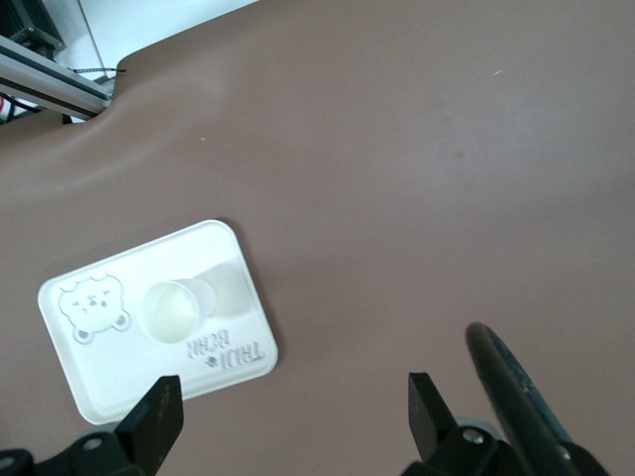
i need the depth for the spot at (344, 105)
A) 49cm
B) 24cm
A
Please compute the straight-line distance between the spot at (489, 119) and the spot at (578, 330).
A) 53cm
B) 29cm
B
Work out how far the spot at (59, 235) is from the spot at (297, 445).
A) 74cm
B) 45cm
B
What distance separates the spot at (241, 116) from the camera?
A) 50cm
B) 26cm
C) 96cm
A
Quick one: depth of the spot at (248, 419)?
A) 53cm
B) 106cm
A
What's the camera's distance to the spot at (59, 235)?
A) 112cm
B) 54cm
B
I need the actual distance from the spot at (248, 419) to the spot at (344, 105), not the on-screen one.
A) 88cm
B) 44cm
B
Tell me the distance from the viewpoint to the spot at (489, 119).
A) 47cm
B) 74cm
A
